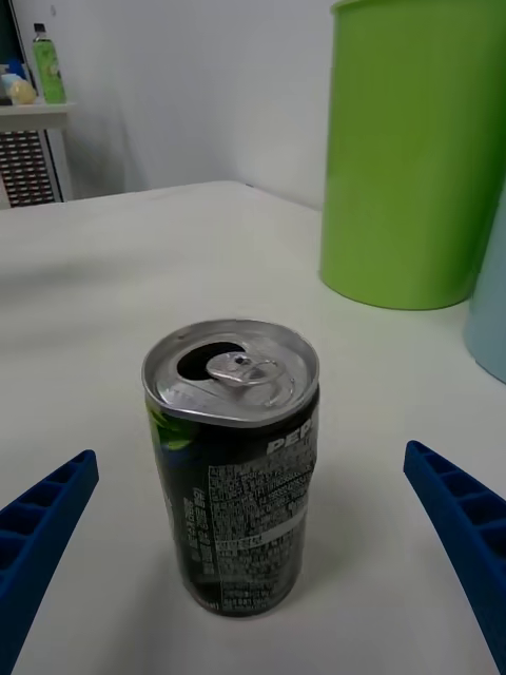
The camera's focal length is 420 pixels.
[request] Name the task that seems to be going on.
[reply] Picking up a drink can
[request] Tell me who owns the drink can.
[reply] I can't tell who owns the drink can from the photo.
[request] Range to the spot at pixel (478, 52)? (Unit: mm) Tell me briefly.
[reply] It's 262 mm away.
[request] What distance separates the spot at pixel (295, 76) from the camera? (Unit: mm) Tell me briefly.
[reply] 605 mm or so.
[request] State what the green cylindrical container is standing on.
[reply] The green cylindrical container is standing on a white surface.
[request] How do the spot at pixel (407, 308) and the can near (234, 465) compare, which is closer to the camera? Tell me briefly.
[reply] That's the can near (234, 465).
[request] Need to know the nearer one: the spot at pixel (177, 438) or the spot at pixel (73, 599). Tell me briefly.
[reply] Going with the spot at pixel (177, 438).
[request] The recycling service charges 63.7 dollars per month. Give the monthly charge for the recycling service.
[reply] 63.7 dollars
